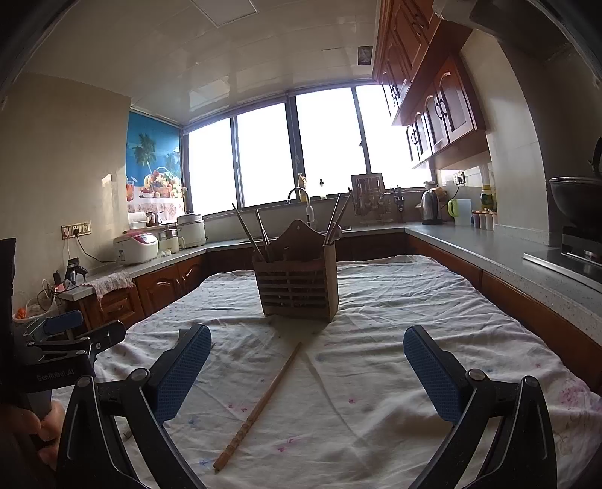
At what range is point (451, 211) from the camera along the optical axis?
1131 millimetres

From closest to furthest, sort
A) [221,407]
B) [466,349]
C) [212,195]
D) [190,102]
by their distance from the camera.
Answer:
[221,407] < [466,349] < [190,102] < [212,195]

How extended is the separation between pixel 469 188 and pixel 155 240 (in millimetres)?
2232

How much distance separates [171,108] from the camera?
1.753 meters

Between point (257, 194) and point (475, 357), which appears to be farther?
point (257, 194)

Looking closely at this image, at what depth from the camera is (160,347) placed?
1.119 ft

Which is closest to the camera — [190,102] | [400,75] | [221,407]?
[221,407]

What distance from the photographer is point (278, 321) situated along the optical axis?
431mm

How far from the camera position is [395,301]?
0.438 m

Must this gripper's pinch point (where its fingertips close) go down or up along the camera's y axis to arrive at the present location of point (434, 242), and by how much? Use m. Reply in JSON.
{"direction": "up", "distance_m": 0.098}

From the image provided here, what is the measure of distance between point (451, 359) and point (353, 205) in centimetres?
192.6

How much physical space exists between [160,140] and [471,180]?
2855 millimetres

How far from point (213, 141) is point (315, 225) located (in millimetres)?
1590

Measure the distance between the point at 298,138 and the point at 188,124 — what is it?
1425 mm

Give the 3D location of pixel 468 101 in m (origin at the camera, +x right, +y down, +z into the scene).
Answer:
(0.705, -0.679, 0.641)

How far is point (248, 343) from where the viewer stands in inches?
14.03

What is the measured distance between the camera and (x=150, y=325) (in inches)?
17.23

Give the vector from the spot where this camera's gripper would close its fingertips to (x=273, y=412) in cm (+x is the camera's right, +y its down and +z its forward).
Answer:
(-3.6, 12.6, 7.4)

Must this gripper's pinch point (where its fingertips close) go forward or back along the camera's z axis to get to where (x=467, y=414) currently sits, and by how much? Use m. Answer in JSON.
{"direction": "back", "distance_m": 0.085}

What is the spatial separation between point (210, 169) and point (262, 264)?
2.355 metres

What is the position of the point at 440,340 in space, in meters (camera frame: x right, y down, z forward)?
(0.190, 0.116, 0.274)

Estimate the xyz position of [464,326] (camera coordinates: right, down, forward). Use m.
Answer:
(0.248, 0.107, 0.290)

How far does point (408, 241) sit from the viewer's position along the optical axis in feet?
4.291

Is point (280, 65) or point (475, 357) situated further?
point (280, 65)

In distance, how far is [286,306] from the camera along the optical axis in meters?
0.436

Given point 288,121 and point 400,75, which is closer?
point 400,75

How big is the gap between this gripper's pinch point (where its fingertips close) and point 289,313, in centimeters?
31.6
